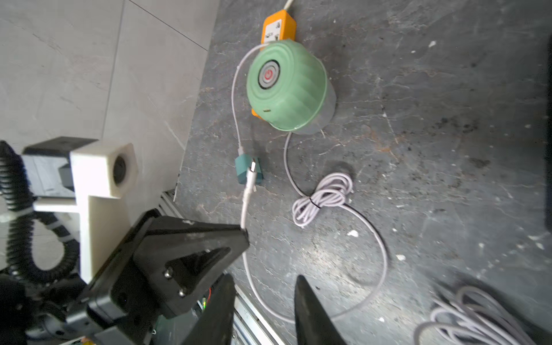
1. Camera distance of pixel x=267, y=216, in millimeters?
342
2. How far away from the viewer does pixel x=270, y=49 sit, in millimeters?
207
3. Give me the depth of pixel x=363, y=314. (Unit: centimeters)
23.4
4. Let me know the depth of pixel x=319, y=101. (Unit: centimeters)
22.0
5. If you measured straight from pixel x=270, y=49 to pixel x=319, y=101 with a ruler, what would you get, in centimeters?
7.4
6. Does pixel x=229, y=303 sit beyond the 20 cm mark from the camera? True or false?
False.
